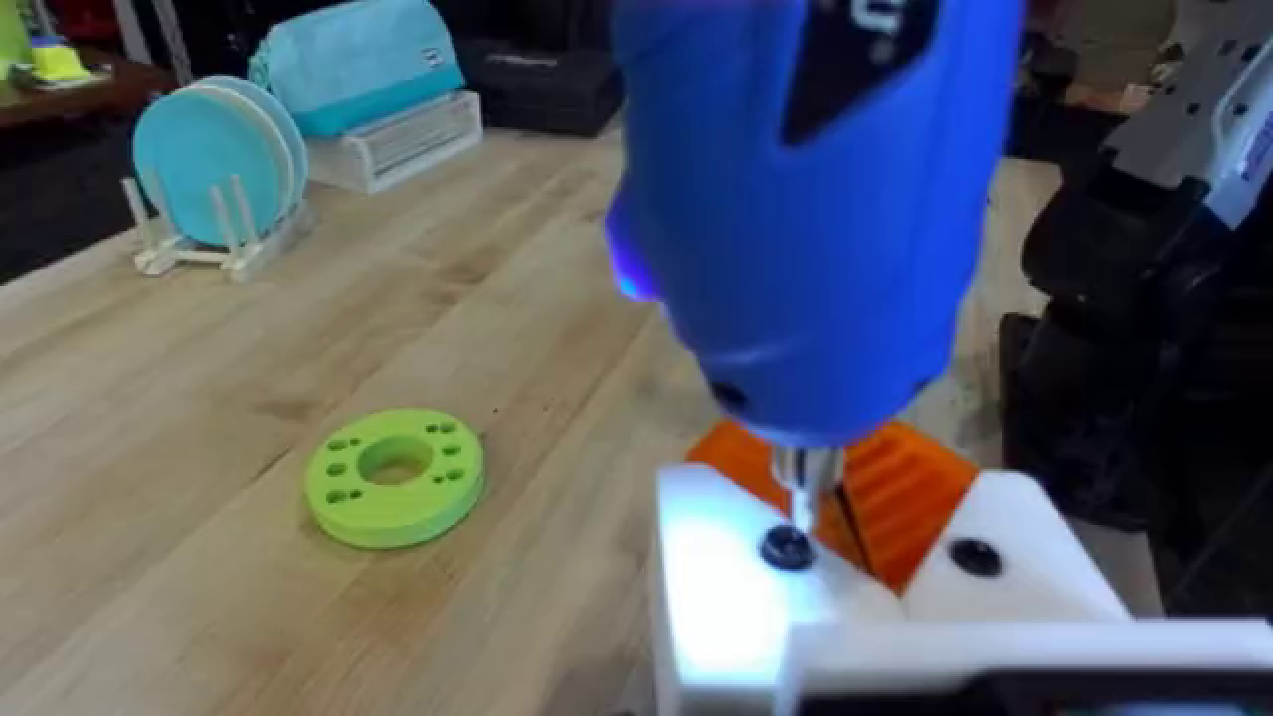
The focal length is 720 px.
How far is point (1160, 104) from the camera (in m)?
0.37
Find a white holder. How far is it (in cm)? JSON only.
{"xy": [170, 249], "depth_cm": 57.3}
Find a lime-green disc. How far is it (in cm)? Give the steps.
Location: (394, 476)
Edges: (307, 479), (484, 479)
Size in the image = 484 - 307 = 177 px
True size: about 8.9 cm
Distance = focal length * true size / size in the image = 720 * 8.9 / 177 = 36.2 cm
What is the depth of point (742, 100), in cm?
9.2
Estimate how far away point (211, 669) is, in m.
0.31
